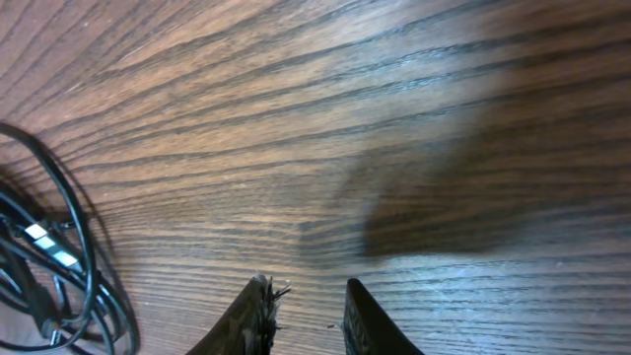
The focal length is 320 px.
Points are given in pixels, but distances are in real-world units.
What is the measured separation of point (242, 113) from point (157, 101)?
0.122 ft

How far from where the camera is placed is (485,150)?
3.03 inches

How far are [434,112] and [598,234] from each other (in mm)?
47

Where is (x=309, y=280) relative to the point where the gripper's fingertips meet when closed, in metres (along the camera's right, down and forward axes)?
(-0.001, 0.005, 0.026)

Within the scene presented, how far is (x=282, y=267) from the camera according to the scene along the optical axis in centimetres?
12.4

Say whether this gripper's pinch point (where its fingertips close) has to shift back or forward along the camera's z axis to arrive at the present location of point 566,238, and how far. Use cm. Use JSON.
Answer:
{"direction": "back", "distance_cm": 1.8}

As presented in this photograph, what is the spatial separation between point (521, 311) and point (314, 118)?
8.1 cm

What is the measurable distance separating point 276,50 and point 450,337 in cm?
10.5

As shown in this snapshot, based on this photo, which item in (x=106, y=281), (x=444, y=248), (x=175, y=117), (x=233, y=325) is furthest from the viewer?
(x=106, y=281)

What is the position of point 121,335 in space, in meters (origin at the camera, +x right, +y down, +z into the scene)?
(-0.130, 0.109, 0.216)

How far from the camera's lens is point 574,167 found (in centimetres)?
7.1

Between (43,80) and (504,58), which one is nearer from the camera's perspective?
(504,58)

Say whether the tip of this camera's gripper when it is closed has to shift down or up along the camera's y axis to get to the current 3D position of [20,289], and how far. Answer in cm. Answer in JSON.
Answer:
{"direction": "down", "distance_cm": 4.4}

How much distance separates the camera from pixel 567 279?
0.266ft

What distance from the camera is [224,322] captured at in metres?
0.065

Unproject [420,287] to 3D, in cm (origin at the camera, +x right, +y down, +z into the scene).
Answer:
(3.4, 3.5, 10.1)

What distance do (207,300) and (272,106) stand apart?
0.110 m

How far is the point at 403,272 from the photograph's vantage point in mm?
102

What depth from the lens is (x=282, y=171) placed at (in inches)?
4.13

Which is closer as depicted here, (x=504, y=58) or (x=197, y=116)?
(x=504, y=58)

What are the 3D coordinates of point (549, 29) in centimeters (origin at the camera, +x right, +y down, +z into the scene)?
(4.7, -2.9, 6.3)

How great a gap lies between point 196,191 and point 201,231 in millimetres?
20

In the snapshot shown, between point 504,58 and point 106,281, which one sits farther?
point 106,281

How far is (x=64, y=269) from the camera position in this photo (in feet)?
0.626

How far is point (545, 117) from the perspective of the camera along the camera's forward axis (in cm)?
6.9

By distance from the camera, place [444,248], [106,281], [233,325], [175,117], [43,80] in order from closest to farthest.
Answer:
1. [233,325]
2. [444,248]
3. [175,117]
4. [43,80]
5. [106,281]

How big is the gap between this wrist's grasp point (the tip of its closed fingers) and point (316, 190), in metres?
0.031
